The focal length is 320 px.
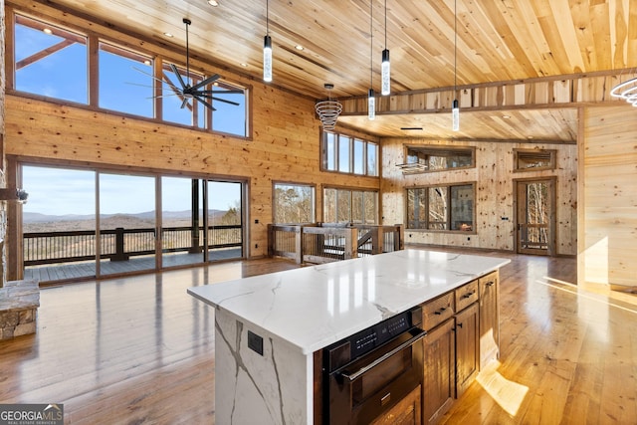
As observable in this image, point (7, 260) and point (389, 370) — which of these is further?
point (7, 260)

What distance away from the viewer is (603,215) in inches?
190

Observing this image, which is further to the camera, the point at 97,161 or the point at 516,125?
the point at 516,125

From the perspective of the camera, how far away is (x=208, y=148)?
718 centimetres

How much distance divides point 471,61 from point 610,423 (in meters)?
5.06

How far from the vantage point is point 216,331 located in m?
1.54

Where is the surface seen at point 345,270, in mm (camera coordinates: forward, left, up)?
(2195, -190, -400)

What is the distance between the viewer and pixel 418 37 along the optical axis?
15.5ft

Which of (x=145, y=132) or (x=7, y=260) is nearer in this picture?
(x=7, y=260)

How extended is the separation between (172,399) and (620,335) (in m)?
4.07

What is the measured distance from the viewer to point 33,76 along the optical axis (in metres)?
5.23

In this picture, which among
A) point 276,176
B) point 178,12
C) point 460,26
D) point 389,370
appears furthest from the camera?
point 276,176

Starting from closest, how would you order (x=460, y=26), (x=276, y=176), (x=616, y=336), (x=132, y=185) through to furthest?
(x=616, y=336) → (x=460, y=26) → (x=132, y=185) → (x=276, y=176)

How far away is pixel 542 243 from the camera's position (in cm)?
862

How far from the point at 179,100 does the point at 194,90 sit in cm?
207

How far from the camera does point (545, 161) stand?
8609mm

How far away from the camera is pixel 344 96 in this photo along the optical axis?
28.1ft

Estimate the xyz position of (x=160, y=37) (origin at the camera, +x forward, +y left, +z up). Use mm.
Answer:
(6152, 3067, 3406)

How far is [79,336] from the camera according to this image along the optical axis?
123 inches

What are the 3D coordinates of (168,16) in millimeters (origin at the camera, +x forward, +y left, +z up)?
(5254, 2487, 3256)

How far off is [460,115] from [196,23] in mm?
5355

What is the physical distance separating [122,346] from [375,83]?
684cm

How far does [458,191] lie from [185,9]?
8855mm
